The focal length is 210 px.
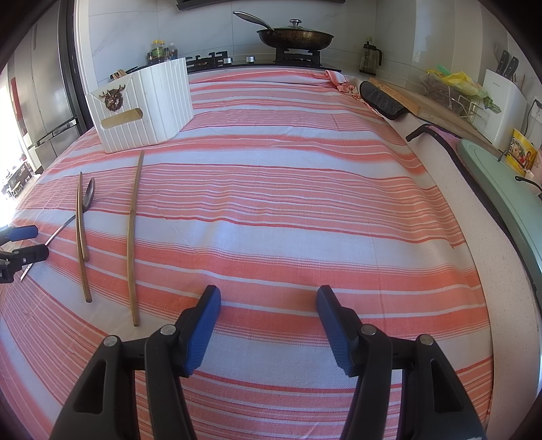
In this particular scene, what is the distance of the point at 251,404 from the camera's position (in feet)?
0.262

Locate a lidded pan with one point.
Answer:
(294, 35)

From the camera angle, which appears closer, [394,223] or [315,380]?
[315,380]

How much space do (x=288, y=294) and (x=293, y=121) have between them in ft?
0.876

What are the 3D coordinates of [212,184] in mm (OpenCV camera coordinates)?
(-52, -46, 189)

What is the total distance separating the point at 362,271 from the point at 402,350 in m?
0.071

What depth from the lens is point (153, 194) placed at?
0.184 meters

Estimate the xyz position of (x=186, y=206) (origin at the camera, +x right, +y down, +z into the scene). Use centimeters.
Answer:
(-7.0, -2.4, 17.1)

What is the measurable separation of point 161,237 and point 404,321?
7.25 inches

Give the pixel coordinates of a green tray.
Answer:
(501, 182)

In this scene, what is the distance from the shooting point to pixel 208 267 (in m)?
0.134

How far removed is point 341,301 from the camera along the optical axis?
117mm

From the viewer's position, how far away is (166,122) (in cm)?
24.9

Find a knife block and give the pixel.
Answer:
(501, 101)

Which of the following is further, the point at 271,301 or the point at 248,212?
the point at 248,212

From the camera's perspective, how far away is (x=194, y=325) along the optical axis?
0.078 meters

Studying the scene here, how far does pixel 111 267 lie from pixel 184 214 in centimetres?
7.8

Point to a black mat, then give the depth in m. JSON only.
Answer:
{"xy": [382, 101], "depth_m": 0.292}

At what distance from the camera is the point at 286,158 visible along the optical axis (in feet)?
0.701

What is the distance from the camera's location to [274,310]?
11.5 centimetres

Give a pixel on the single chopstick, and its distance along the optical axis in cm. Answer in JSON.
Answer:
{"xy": [132, 237], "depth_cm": 14.9}

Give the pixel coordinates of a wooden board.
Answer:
(406,94)

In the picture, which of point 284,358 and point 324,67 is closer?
point 284,358
